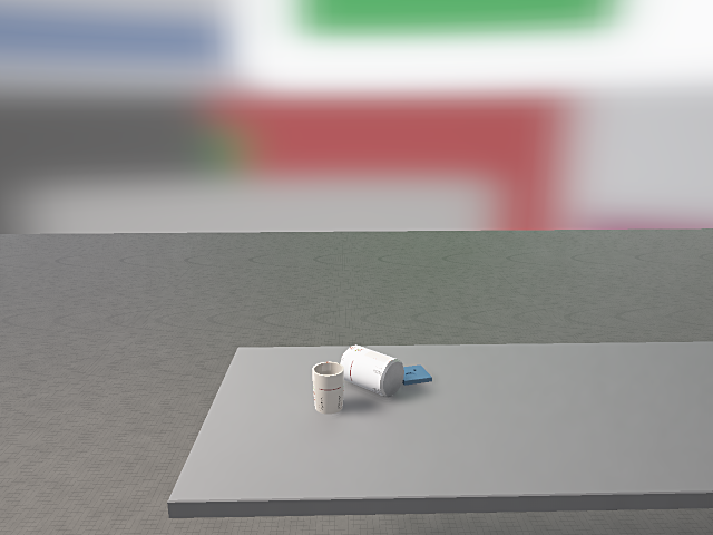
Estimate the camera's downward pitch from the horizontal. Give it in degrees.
15
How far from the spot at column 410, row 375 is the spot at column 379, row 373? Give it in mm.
126
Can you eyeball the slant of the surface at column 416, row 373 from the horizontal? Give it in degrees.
2
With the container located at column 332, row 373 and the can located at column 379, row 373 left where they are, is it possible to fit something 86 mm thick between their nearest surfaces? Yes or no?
No.
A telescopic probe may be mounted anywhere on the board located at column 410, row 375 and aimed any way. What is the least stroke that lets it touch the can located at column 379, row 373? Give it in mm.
19
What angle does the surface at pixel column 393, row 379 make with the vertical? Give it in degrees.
0
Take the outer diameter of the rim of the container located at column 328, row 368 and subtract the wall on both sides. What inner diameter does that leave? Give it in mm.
52
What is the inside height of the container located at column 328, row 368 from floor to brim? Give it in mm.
73
